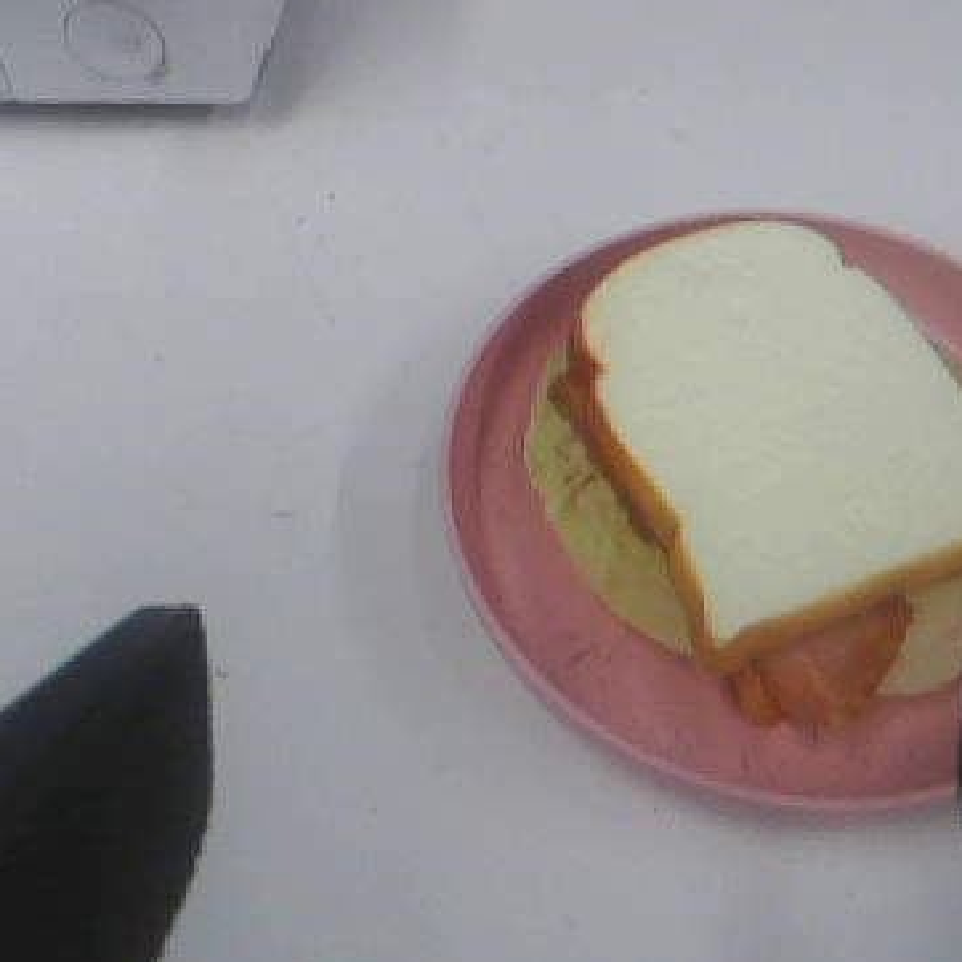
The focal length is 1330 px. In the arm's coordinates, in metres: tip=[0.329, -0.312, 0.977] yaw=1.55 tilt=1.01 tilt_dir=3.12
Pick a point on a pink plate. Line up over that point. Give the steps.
Pink plate: pixel (633, 694)
Where the gripper would land: below the picture
Offset right in the picture ~ 0.019 m
Offset up in the picture ~ 0.101 m
Picture right, in the arm's axes = (cos(yaw), sin(yaw)) = (cos(1.55), sin(1.55)) = (0.021, 1.000)
Picture up, in the arm's axes = (-sin(yaw), cos(yaw)) = (-1.000, 0.021)
Move = offset right * picture right + offset up * picture up = 0.019 * (0.021, 1.000) + 0.101 * (-1.000, 0.021) = (-0.101, 0.021) m
Target = tip + move = (0.329, -0.312) + (-0.101, 0.021) = (0.228, -0.291) m
Distance to move = sqrt((-0.101)**2 + 0.021**2) = 0.103 m
Lined up to begin with (within 0.02 m)? 0.103 >= 0.02, so no
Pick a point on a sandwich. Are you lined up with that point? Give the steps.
Sandwich: pixel (777, 477)
Where the gripper would land: below the picture
Offset right in the picture ~ 0.058 m
Offset up in the picture ~ 0.145 m
Picture right, in the arm's axes = (cos(yaw), sin(yaw)) = (cos(1.55), sin(1.55)) = (0.021, 1.000)
Picture up, in the arm's axes = (-sin(yaw), cos(yaw)) = (-1.000, 0.021)
Move = offset right * picture right + offset up * picture up = 0.058 * (0.021, 1.000) + 0.145 * (-1.000, 0.021) = (-0.144, 0.061) m
Target = tip + move = (0.329, -0.312) + (-0.144, 0.061) = (0.185, -0.251) m
Distance to move = sqrt((-0.144)**2 + 0.061**2) = 0.156 m
Lined up (within 0.02 m)? 0.156 >= 0.02, so no
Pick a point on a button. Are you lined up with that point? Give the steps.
Button: pixel (115, 38)
Where the gripper would land: below the picture
Offset right in the picture ~ -0.167 m
Offset up in the picture ~ 0.347 m
Picture right, in the arm's axes = (cos(yaw), sin(yaw)) = (cos(1.55), sin(1.55)) = (0.021, 1.000)
Picture up, in the arm's axes = (-sin(yaw), cos(yaw)) = (-1.000, 0.021)
Move = offset right * picture right + offset up * picture up = -0.167 * (0.021, 1.000) + 0.347 * (-1.000, 0.021) = (-0.351, -0.160) m
Target = tip + move = (0.329, -0.312) + (-0.351, -0.160) = (-0.022, -0.472) m
Distance to move = sqrt((-0.351)**2 + (-0.160)**2) = 0.386 m
Lined up (within 0.02 m)? 0.386 >= 0.02, so no
